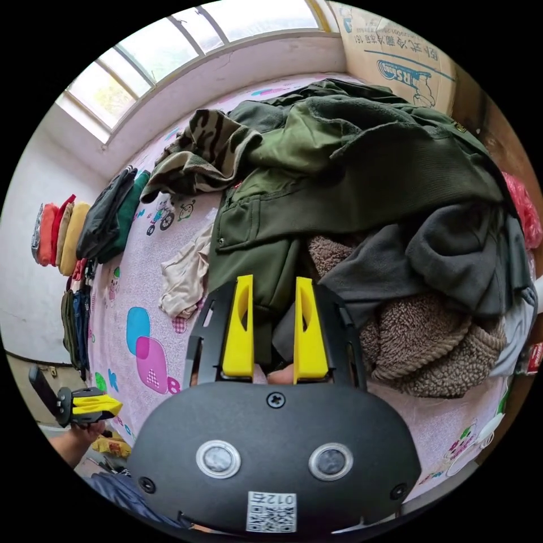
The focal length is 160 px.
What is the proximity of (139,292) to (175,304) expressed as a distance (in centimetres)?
20.3

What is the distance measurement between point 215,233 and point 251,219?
0.117 meters

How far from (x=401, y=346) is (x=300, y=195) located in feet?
0.712

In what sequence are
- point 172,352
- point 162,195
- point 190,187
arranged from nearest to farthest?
1. point 172,352
2. point 190,187
3. point 162,195

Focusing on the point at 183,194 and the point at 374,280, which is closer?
the point at 374,280

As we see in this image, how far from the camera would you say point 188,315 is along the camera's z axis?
0.299m

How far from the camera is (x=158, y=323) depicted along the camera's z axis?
32.2cm

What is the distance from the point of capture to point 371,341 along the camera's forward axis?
0.437ft

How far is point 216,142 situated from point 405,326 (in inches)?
20.67

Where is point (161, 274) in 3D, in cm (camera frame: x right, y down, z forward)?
(-29.6, -0.3, 35.7)

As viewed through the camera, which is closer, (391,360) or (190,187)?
(391,360)

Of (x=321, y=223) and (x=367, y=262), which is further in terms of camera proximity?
(x=321, y=223)

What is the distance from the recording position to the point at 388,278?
0.120 meters

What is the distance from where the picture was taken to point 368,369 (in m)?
0.134

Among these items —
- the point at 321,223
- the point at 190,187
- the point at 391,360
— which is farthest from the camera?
the point at 190,187

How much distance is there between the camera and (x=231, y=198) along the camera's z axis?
294 millimetres

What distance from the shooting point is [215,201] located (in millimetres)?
364

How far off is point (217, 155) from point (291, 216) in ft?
1.036

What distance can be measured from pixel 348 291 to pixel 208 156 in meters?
0.459

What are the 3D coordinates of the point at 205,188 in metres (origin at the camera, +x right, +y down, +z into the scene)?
(-0.176, -0.223, 0.348)

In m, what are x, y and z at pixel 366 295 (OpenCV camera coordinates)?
(0.084, 0.018, 0.130)

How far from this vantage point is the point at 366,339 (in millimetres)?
135

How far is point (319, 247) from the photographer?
18.3 centimetres
